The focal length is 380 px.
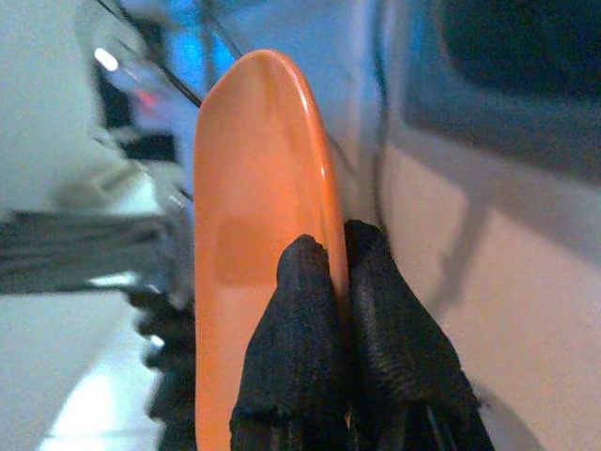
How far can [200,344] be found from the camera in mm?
256

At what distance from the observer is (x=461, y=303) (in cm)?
27.7

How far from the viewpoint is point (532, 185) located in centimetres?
19.5

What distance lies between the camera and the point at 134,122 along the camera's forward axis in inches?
18.55

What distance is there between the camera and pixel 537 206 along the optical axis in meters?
0.192

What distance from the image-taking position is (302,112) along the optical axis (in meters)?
0.092

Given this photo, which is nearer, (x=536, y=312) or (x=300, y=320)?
(x=300, y=320)

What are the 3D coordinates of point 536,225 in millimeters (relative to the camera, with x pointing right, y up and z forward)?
(119, 1, 194)

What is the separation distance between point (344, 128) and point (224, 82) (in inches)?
12.27

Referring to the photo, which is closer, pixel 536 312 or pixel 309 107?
pixel 309 107

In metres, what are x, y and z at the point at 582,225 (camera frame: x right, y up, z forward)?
(0.122, 0.000, 0.165)

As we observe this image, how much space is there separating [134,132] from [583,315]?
0.485m

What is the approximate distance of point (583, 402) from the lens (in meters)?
0.172

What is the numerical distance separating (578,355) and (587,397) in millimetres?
18

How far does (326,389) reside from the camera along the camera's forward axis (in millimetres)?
58

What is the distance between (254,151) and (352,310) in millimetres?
109

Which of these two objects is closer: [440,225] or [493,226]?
[493,226]
